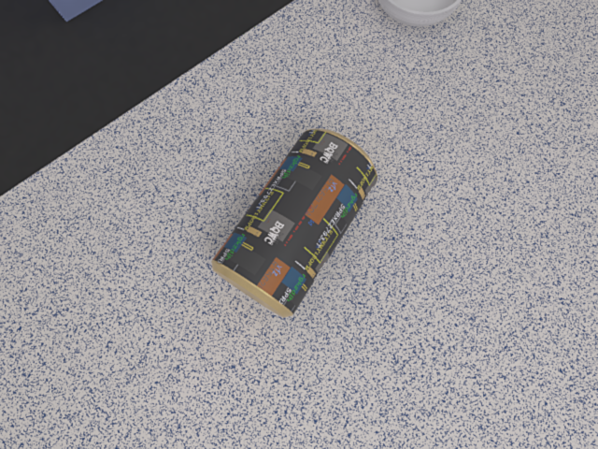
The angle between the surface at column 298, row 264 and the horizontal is 38 degrees.
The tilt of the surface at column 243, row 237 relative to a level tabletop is 35 degrees.
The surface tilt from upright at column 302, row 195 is 88 degrees.
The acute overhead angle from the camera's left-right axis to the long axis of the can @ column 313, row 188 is 57 degrees.
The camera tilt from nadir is 17 degrees.
